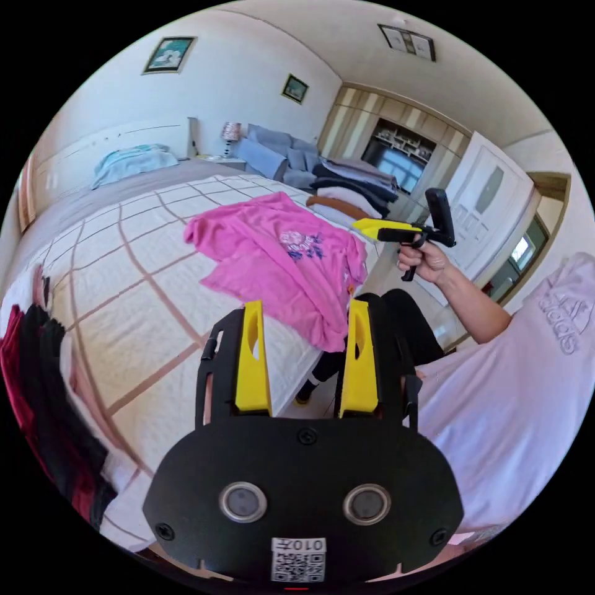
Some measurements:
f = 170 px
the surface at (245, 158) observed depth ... 174.4 cm
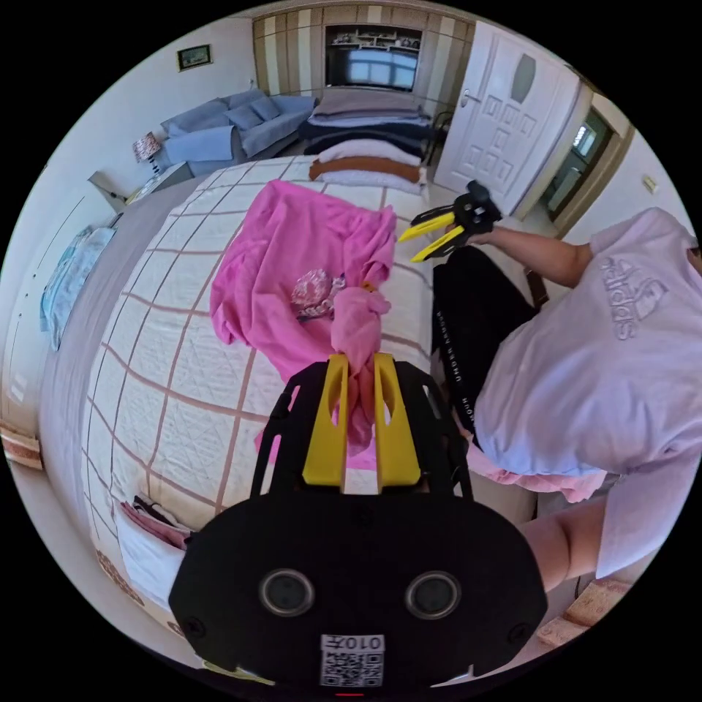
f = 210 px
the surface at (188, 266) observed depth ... 43.8 cm
